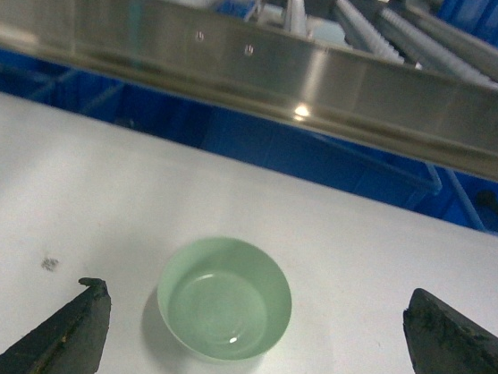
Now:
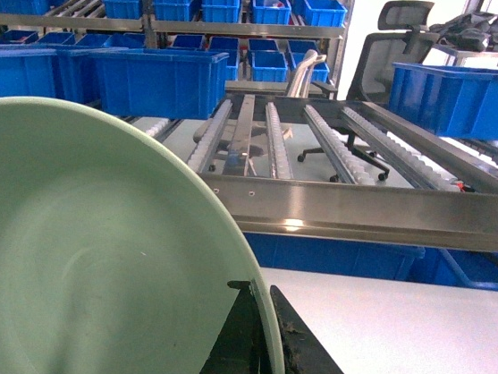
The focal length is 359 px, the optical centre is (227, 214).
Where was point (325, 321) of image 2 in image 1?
[310, 240]
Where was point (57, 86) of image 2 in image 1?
out of view
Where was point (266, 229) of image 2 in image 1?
[259, 109]
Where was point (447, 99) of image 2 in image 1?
out of view
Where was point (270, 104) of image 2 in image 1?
out of view
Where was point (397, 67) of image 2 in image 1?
out of view
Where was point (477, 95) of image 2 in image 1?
out of view
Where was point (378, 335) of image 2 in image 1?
[373, 267]
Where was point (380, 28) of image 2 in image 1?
out of view
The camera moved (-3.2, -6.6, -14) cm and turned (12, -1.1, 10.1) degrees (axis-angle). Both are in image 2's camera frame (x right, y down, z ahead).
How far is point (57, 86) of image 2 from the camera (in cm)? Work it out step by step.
Match in image 1: out of view, so can't triangulate
Depth by eye ≈ 95.9 cm
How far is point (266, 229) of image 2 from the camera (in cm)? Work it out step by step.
Match in image 1: (259, 109)
Lens distortion: small
With the camera's turn undone = (259, 109) rotated by (-12, 1.1, -10.1) degrees = (253, 182)
Parallax in y = 182 − 229 = -47 px
Pixels from centre = 182 − 214 = -32 px
Depth = (focal length × move down − pixels from centre × move ahead) / parallax = (359 × (-6.6) − (-32) × (-14)) / (-47) = (-2369.4 − 448) / (-47) = -2817.4 / (-47) = 59.9 cm
